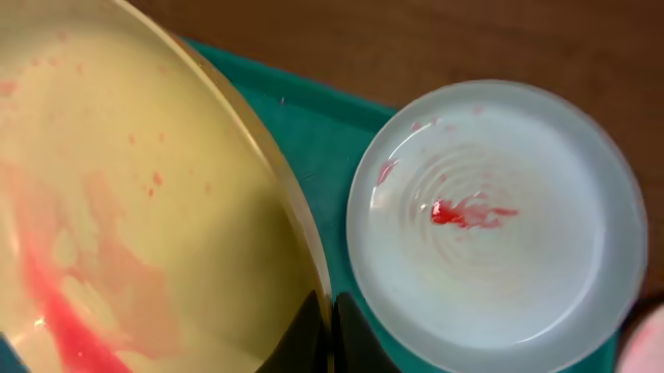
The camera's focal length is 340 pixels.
The spot at [477, 318] and the green plate at [320, 155]: distance? Reply in plain English. Approximately 15.0 centimetres.
Please tell me the depth of the green plate at [320, 155] as seen from the camera. Reply in plain English. It's about 24.3 centimetres away.
From the camera, how far is the spot at [418, 277]? Reply in plain English. Depth: 21.8 centimetres.
What is the Euclidean distance between the spot at [602, 336] and the spot at [624, 342]? Reply in plain English. About 2.5 centimetres apart.
At what distance from the camera does the spot at [477, 318] appear? Reply in plain English. Approximately 21.5 centimetres.
